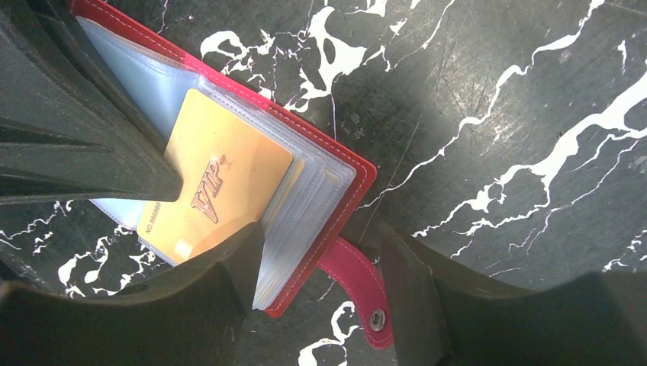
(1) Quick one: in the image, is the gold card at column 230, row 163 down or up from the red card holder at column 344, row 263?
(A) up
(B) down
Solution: (A)
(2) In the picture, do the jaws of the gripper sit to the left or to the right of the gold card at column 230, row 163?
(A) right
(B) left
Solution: (A)
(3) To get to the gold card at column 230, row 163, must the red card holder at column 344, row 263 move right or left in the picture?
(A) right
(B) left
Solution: (B)
